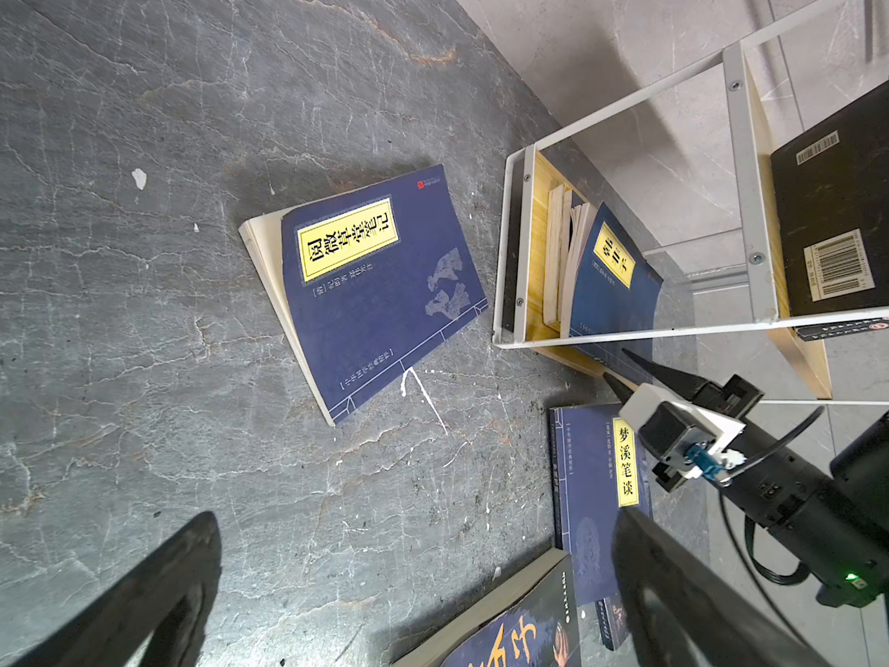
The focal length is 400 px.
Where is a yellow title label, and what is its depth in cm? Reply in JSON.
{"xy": [346, 237], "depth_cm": 26.6}
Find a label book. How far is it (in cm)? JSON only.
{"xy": [594, 443], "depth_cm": 43.4}
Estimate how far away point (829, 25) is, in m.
0.415
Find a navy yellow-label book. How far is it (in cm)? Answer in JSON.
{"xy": [378, 266], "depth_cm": 29.0}
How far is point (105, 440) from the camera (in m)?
0.187
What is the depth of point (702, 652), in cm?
6.5
